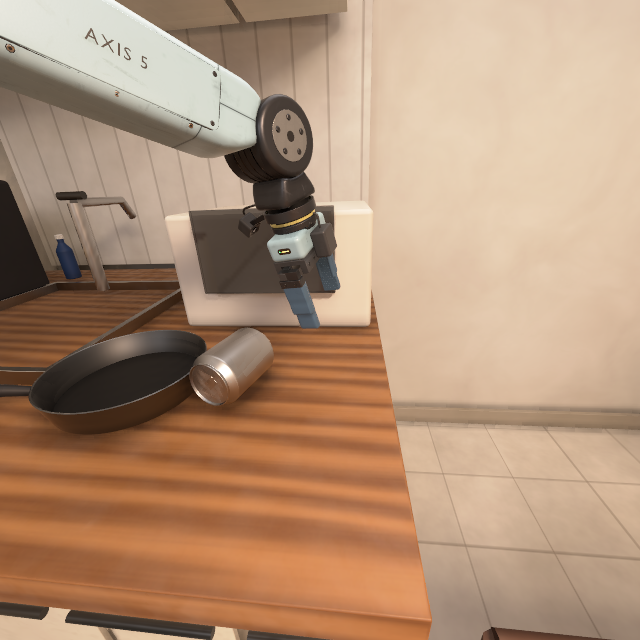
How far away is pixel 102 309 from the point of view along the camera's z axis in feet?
3.013

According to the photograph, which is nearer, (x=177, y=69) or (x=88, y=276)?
(x=177, y=69)

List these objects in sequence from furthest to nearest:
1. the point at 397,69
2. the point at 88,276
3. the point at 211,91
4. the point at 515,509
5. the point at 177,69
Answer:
the point at 88,276, the point at 515,509, the point at 397,69, the point at 211,91, the point at 177,69

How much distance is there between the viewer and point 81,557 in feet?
0.944

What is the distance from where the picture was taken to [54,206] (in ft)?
4.359

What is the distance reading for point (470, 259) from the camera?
1.335 meters

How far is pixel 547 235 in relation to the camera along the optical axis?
4.152ft

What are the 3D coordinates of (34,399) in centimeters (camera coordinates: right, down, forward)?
(-42.3, 11.8, 44.7)

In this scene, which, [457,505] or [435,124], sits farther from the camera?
[457,505]

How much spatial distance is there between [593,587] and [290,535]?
1.303 m

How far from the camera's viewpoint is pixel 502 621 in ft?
2.970

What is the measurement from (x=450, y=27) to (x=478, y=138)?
36.6 cm

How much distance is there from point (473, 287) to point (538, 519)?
95.8 cm

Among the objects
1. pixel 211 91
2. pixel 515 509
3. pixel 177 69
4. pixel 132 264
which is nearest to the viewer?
pixel 177 69

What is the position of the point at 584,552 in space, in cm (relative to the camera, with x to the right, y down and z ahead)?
(93.1, 81.8, 106.2)

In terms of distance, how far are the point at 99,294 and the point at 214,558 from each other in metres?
1.078

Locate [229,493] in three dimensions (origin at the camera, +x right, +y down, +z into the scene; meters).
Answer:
(-0.103, 0.197, 0.343)

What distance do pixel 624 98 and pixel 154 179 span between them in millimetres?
1774

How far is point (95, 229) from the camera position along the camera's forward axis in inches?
53.27

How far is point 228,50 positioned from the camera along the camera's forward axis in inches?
41.10

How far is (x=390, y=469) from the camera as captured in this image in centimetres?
36.3

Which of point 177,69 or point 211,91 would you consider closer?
point 177,69

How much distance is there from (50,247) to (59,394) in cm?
129.9
